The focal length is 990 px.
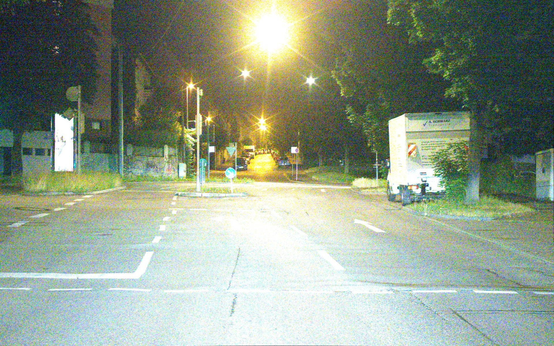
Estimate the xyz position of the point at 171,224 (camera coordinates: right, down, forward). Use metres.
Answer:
(-2.36, 1.24, 22.42)

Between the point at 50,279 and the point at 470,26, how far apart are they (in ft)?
55.9

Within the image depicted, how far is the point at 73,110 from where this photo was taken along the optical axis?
50.6 metres

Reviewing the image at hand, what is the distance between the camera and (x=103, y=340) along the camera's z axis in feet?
27.5

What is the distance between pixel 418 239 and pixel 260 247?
399cm

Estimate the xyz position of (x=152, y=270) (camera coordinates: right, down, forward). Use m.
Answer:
(-1.68, 1.37, 13.52)

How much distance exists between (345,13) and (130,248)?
29128mm

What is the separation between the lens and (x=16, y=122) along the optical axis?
53.5 m

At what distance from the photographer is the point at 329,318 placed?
31.5 feet

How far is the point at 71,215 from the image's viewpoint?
82.9 feet

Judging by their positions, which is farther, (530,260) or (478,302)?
(530,260)

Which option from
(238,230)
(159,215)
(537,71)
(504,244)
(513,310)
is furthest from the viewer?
(537,71)

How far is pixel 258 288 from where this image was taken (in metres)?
11.8

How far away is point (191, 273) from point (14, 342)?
205 inches

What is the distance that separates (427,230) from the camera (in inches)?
882

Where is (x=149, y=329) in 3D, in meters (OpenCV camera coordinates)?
(-1.13, 1.44, 8.93)

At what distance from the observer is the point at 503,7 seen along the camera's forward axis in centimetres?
2915

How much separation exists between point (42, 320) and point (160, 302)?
59.8 inches

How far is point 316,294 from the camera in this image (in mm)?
11445

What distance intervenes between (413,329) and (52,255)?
26.3 feet

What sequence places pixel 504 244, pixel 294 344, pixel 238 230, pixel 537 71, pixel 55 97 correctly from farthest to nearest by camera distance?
pixel 55 97 > pixel 537 71 > pixel 238 230 > pixel 504 244 > pixel 294 344

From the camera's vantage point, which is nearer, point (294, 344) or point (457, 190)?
point (294, 344)

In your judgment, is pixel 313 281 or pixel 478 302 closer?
pixel 478 302
